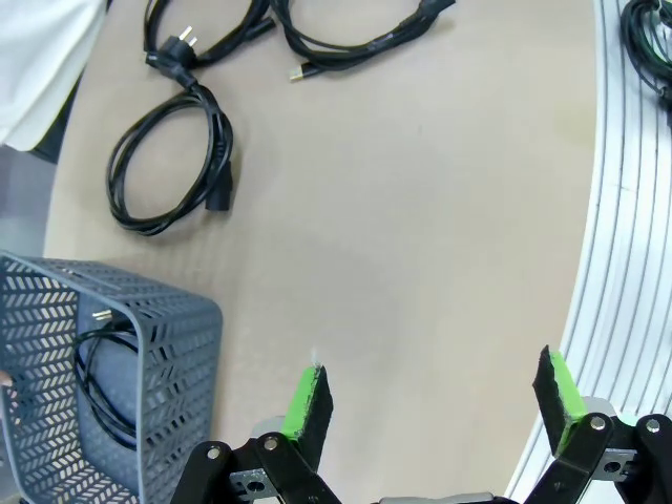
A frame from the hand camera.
Prompt: Give me the range from the camera to pixel (349,469). I need it in m.
Response: Maybe 0.322 m.

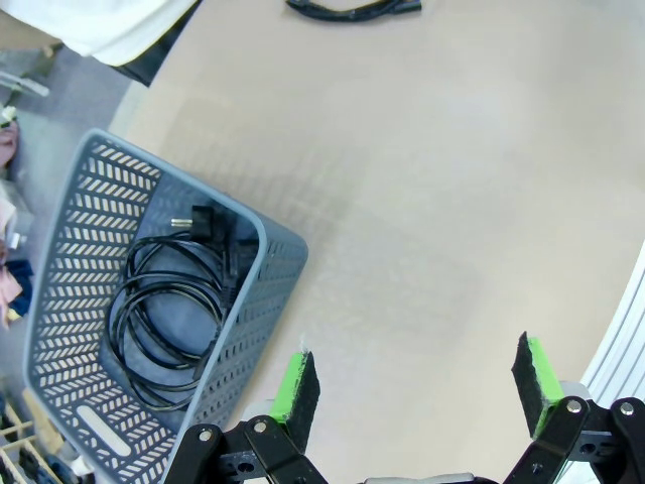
Prompt: Give me the range from the camera to pixel (192,267). I need it in m.
Response: Maybe 0.377 m.

